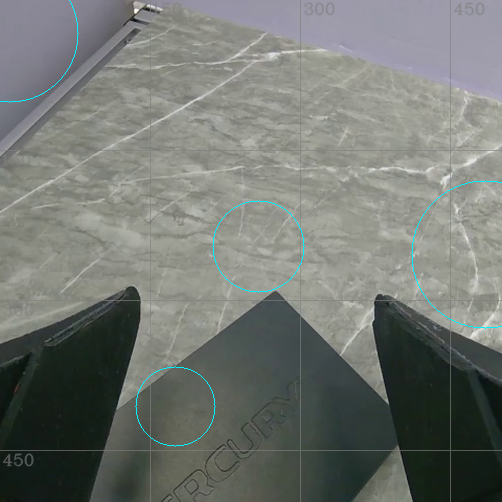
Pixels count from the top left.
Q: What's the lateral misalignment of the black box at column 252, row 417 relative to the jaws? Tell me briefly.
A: Should be 0.3 cm to the left.
